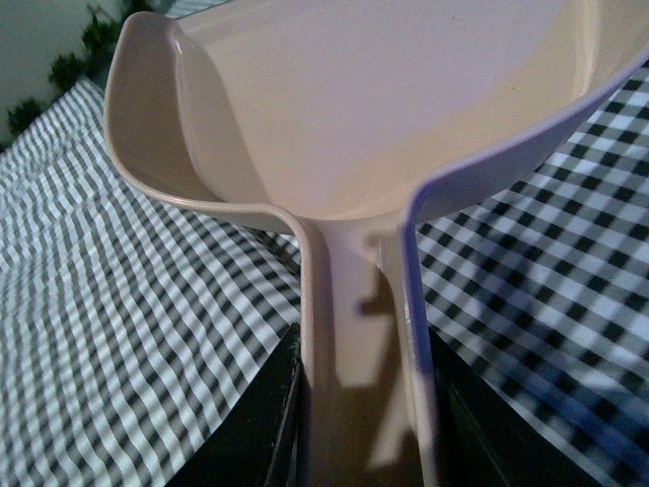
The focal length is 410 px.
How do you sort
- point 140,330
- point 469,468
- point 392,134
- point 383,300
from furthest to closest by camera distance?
point 140,330
point 392,134
point 383,300
point 469,468

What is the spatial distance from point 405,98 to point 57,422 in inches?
16.87

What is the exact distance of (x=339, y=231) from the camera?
106 mm

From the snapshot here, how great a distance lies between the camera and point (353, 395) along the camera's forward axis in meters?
0.089

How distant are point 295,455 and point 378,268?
4.5 centimetres

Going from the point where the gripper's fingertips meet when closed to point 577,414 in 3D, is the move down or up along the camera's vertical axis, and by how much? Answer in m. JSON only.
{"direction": "down", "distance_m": 0.075}

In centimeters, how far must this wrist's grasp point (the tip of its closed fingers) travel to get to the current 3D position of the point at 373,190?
8.6

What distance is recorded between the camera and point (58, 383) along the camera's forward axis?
418 millimetres

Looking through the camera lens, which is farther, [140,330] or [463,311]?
[140,330]

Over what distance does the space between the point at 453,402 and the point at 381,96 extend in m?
0.146

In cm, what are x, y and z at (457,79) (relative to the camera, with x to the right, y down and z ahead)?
(5.7, -7.2, 17.2)

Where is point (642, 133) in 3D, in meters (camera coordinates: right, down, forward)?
(0.232, -0.084, 0.292)

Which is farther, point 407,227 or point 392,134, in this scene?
point 392,134

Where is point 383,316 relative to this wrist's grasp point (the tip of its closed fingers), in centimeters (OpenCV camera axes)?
(0.5, -0.6, -0.8)

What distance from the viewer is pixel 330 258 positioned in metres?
0.104

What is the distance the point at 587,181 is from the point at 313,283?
0.947 ft

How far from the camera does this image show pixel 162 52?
0.230 metres

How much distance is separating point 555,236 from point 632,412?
121 mm

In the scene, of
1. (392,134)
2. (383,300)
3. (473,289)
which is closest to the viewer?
(383,300)

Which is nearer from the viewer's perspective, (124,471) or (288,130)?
(288,130)

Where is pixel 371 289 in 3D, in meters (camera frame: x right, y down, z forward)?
(0.011, 0.010, 0.098)

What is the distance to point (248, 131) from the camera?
0.211 meters

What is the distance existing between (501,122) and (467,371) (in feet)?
0.388

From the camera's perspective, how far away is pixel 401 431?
8.2cm

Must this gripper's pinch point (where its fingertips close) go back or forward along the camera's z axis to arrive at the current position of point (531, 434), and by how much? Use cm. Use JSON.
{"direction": "back", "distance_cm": 3.5}

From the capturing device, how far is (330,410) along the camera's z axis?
0.088 m

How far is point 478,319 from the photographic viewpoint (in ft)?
0.959
